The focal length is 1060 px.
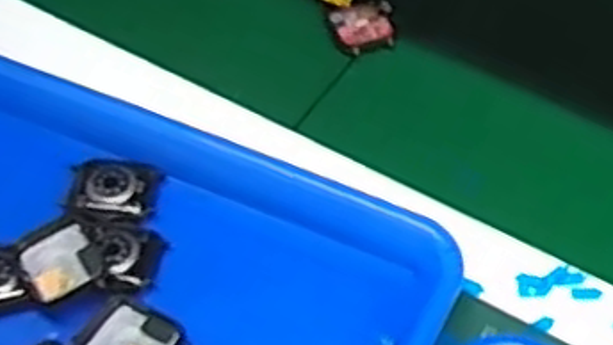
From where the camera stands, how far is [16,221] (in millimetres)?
572

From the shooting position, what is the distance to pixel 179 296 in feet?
1.74

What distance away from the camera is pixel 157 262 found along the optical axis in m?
0.54

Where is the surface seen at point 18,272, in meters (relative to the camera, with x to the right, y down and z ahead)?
(-0.138, 0.049, 0.532)

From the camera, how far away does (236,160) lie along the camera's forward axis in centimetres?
57.7

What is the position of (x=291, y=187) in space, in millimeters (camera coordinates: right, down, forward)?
(-7, 8, 568)

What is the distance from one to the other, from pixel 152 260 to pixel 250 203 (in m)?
0.06

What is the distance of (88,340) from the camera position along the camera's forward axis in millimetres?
509

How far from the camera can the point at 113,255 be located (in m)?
0.53

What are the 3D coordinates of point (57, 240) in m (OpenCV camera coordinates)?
(-0.121, 0.034, 0.538)

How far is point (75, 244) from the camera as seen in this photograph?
21.20 inches

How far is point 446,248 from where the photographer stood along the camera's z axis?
0.50m

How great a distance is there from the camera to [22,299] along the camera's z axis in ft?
1.73
